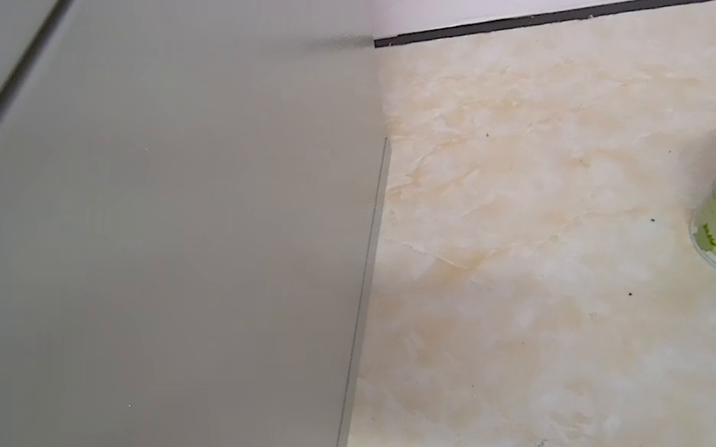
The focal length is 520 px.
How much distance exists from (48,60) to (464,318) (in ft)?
1.16

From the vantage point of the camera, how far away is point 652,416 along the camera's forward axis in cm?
35.2

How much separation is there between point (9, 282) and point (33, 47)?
43 mm

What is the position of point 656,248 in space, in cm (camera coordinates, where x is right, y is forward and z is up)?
(20.9, 42.0, -2.0)

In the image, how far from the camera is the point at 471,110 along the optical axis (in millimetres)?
528

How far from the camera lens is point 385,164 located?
1.629 feet

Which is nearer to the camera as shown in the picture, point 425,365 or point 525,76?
point 425,365

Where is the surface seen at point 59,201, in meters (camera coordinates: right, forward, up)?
(-0.061, 0.096, 0.004)

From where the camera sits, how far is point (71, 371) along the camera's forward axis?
3.84 inches

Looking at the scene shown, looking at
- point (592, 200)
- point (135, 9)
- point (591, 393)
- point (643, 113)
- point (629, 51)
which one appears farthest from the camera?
point (629, 51)

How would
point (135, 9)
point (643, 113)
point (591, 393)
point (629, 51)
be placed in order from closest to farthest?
1. point (135, 9)
2. point (591, 393)
3. point (643, 113)
4. point (629, 51)

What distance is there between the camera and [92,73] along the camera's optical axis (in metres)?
0.11

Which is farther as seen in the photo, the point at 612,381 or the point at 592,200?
the point at 592,200

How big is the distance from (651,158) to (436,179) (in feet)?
0.53

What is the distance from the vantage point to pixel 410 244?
45.2 cm

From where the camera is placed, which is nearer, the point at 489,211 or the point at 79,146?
the point at 79,146

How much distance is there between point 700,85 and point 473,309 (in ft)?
0.88

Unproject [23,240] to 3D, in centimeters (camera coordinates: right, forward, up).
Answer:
(-6.3, 8.7, -0.3)

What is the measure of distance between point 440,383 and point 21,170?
0.34m

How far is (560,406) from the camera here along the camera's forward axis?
36.1 centimetres

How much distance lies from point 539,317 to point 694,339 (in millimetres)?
90

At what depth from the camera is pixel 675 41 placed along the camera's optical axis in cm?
53.5

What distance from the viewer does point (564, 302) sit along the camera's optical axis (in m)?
0.40
